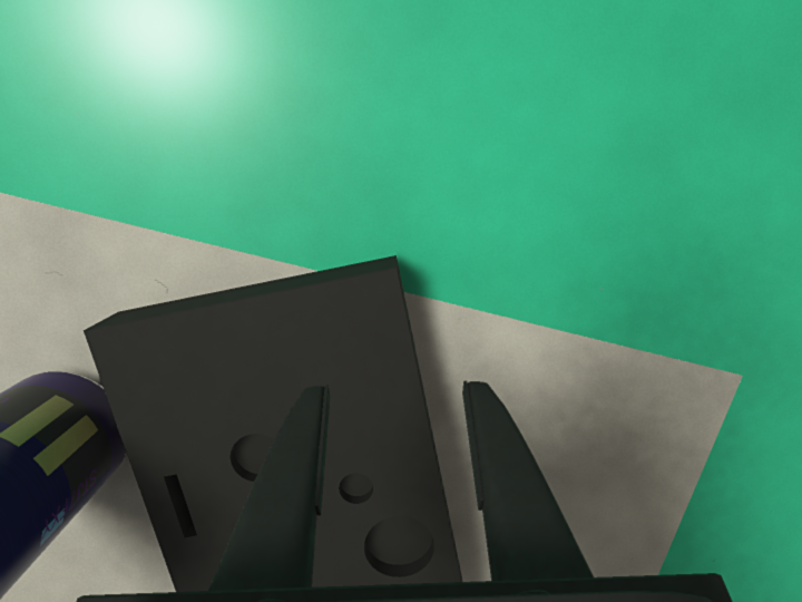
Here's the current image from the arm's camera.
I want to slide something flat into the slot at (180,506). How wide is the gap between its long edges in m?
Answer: 0.005m
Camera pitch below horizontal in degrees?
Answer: 76 degrees
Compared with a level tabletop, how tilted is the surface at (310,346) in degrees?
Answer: 0 degrees
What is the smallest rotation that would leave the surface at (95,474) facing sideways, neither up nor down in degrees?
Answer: 0 degrees
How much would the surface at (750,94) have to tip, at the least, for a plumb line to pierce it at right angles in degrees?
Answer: 0 degrees
